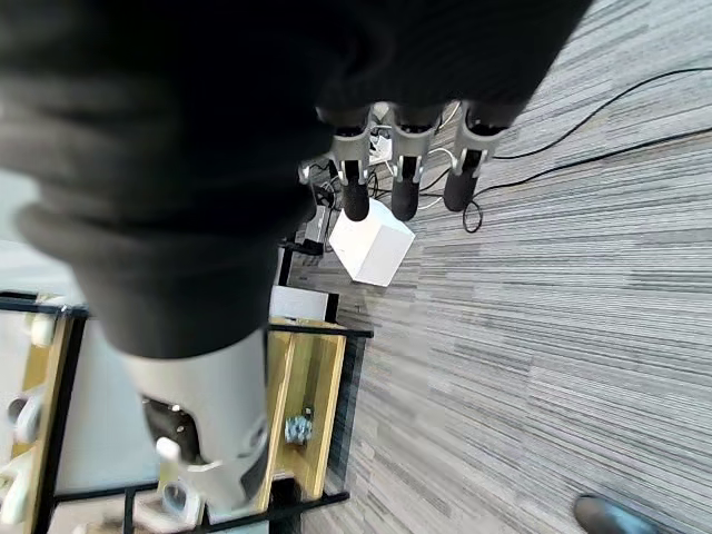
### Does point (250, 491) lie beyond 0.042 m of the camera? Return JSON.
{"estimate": true}

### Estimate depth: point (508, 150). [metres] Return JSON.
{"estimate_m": 0.772}

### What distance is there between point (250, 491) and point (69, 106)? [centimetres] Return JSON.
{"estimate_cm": 9.2}

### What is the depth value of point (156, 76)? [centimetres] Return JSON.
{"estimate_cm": 3.8}

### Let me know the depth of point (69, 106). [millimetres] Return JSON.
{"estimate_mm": 39}

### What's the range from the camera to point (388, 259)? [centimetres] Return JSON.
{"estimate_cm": 100.8}

